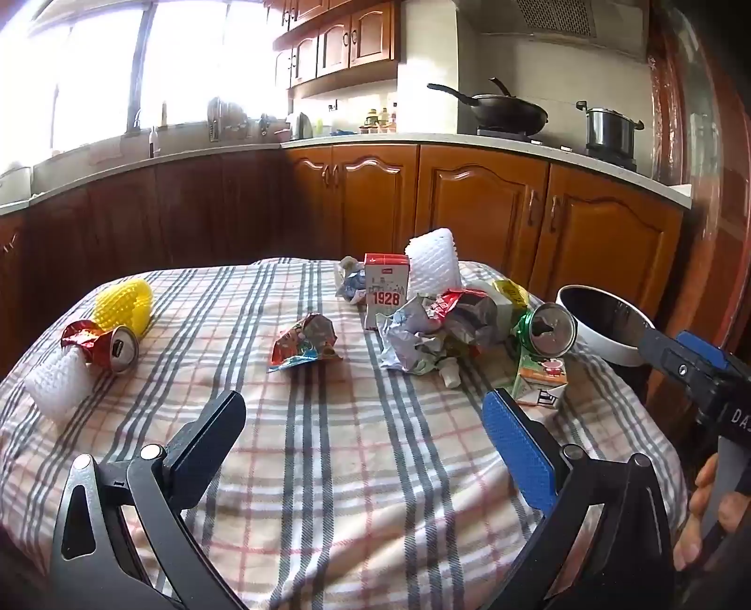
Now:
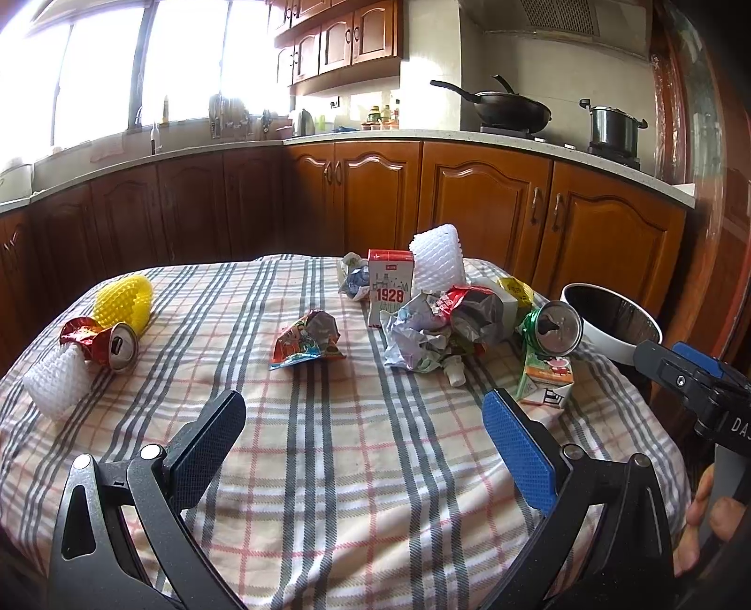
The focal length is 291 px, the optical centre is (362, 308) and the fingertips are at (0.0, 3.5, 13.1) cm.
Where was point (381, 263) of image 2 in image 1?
[377, 267]
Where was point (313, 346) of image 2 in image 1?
[310, 349]
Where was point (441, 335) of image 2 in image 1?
[437, 337]
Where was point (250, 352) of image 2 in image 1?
[249, 354]
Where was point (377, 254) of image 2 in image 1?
[373, 258]
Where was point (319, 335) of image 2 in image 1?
[317, 338]
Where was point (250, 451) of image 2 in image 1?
[249, 451]
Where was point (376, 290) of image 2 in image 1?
[372, 293]
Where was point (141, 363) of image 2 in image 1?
[142, 366]
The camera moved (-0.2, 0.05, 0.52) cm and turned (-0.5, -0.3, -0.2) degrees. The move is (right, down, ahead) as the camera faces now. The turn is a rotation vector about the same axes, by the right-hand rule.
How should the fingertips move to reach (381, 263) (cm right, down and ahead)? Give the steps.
Same point in image 1: (377, 267)
Lens distortion: small
With the camera's turn undone = (377, 267) rotated by (0.5, 0.3, 0.2) degrees = (379, 264)
Parallax in x = 379 - 381 = -2 px, too small to triangulate
Depth ≈ 29.4 cm
Right of the camera = (x - centre x) * depth / focal length = (381 - 362) * 29.4 / 291 = 1.9 cm
Down from the camera = (y - centre y) * depth / focal length = (263 - 308) * 29.4 / 291 = -4.5 cm
From the fingertips = (right, down, depth) - fingertips = (1.9, -4.5, 29.4) - (0.0, 3.5, 13.1) = (1.9, -8.0, 16.3) cm
If I closed now, would that point be between the fingertips? no
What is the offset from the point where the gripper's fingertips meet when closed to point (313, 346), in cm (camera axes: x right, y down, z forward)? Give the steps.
Same point in image 1: (310, 349)
Lens distortion: small
With the camera's turn undone = (310, 349) rotated by (0.5, 0.3, 0.2) degrees = (311, 346)
Parallax in x = 311 - 313 = -2 px, too small to triangulate
Depth ≈ 25.8 cm
Right of the camera = (x - centre x) * depth / focal length = (313 - 362) * 25.8 / 291 = -4.3 cm
Down from the camera = (y - centre y) * depth / focal length = (346 - 308) * 25.8 / 291 = 3.4 cm
From the fingertips = (right, down, depth) - fingertips = (-4.3, 3.4, 25.8) - (0.0, 3.5, 13.1) = (-4.3, -0.1, 12.7) cm
If I closed now, would that point be between the fingertips? no
